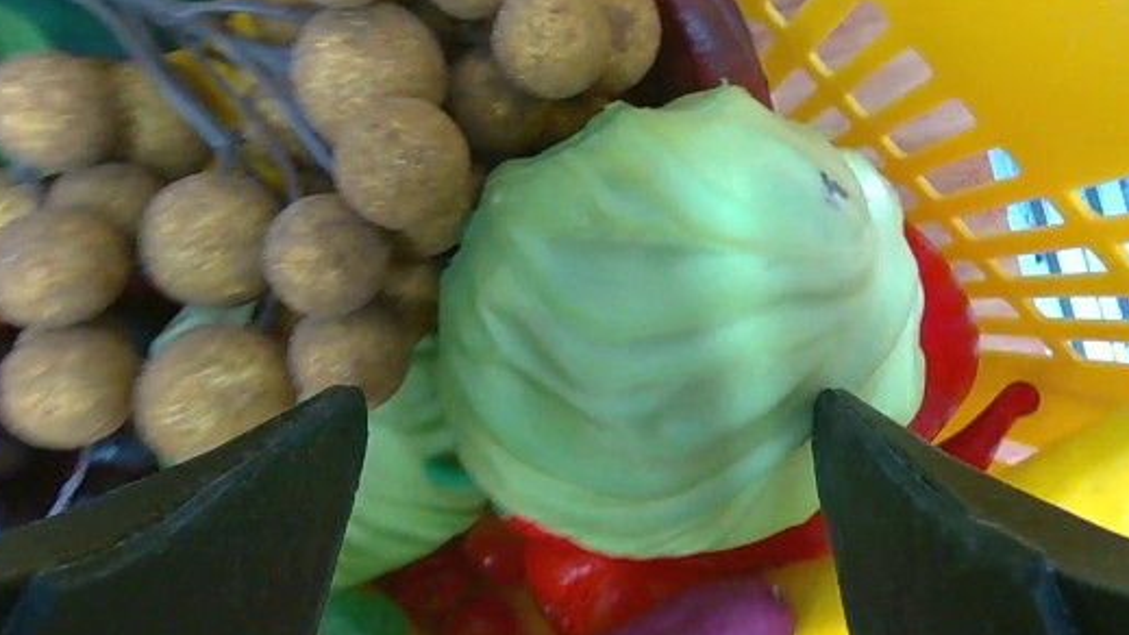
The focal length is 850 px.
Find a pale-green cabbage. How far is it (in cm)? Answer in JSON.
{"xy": [668, 279], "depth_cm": 13.4}
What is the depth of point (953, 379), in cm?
21.2
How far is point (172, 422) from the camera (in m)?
0.154
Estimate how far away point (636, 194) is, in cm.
13.8
